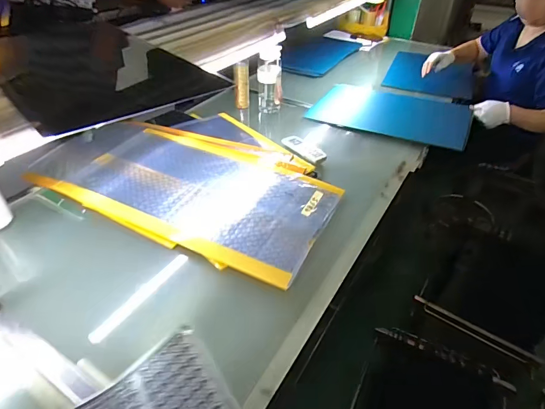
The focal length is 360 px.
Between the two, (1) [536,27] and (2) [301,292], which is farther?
(1) [536,27]

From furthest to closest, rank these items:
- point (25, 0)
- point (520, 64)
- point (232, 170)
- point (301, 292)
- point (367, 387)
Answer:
point (520, 64) > point (25, 0) > point (367, 387) > point (232, 170) > point (301, 292)

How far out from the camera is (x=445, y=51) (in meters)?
1.657

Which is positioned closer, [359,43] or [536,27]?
[536,27]

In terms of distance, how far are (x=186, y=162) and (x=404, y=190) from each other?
2.912ft

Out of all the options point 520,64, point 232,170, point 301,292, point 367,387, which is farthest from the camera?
point 520,64

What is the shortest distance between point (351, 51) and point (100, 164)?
158.7 centimetres

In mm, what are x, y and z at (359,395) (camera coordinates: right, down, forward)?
(271, 595, 1140)

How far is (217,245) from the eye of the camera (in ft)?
2.510

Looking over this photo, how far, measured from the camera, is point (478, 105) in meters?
1.370

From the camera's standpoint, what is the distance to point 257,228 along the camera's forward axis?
0.807 m

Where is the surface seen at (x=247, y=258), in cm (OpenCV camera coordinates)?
(-5.1, 11.0, 73.6)

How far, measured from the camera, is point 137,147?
1.095 metres

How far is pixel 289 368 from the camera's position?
0.590 meters

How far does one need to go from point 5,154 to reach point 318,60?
159.8 centimetres

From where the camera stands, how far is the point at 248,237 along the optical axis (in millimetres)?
789

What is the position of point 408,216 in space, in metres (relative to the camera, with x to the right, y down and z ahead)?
(0.564, 0.050, 1.519)

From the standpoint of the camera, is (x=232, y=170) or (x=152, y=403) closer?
(x=152, y=403)

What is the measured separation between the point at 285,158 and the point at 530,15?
3.628 feet

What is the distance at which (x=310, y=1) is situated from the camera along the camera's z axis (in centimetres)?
154.3

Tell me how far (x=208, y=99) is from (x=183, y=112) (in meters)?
0.112

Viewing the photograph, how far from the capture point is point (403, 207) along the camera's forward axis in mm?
1507

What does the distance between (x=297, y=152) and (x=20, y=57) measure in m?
1.240
